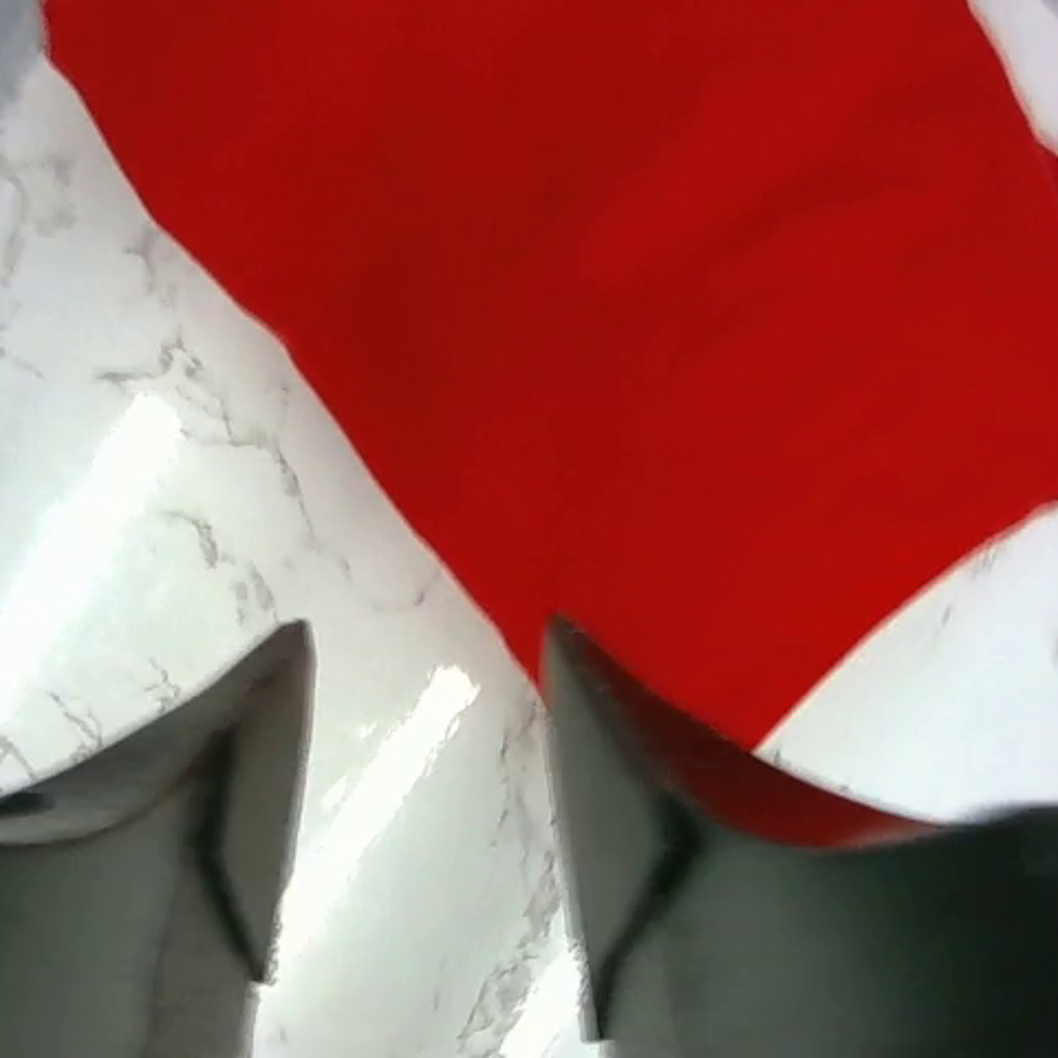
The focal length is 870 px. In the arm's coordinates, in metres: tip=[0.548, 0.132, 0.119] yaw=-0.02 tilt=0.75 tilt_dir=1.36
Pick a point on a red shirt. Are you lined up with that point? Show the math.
Red shirt: at (664, 309)
Where the gripper would land if lowered straight down: (368, 549)
Gap right in the picture ≈ 0.085 m
Gap up in the picture ≈ 0.068 m
Picture right, in the arm's axes = (cos(yaw), sin(yaw)) = (cos(-0.02), sin(-0.02)) = (1.000, -0.020)
Picture up, in the arm's axes = (-sin(yaw), cos(yaw)) = (0.020, 1.000)
Move = gap right * picture right + gap up * picture up = 0.085 * (1.000, -0.020) + 0.068 * (0.020, 1.000) = (0.086, 0.066) m
Goal = tip + move = (0.548, 0.132) + (0.086, 0.066) = (0.634, 0.198) m
Length of the move = sqrt(0.086^2 + 0.066^2) = 0.108 m
Lined up (within 0.02 m)? 0.108 >= 0.02, so no
